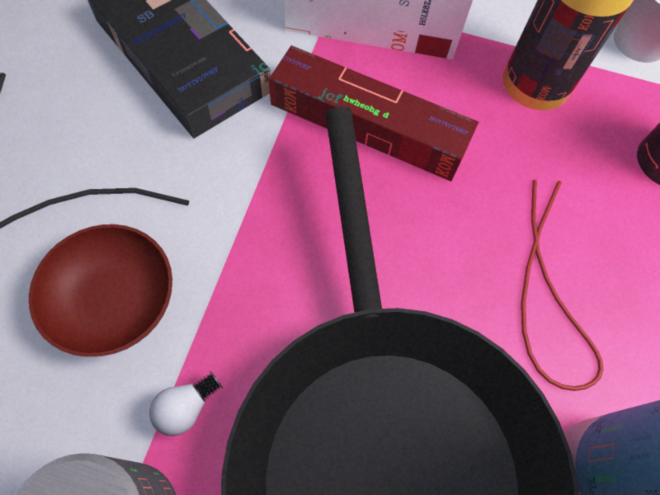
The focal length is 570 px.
whether the box at (373, 111) is farther from the viewer than the bulb at (181, 406)
Write 1 for yes and 0 for no.
=> 1
Depth to the bowl at (101, 290), please. Answer in centimeters. Just the number.
=> 46.9
please estimate depth for the point at (402, 101)
Answer in centimeters. Just the number.
=> 51.3
Which is farther from the spot the photo was taken from, the point at (277, 433) or the point at (400, 123)?
=> point at (400, 123)
What's the depth to the point at (394, 31)? Answer in centimeters. Just the number.
=> 56.4
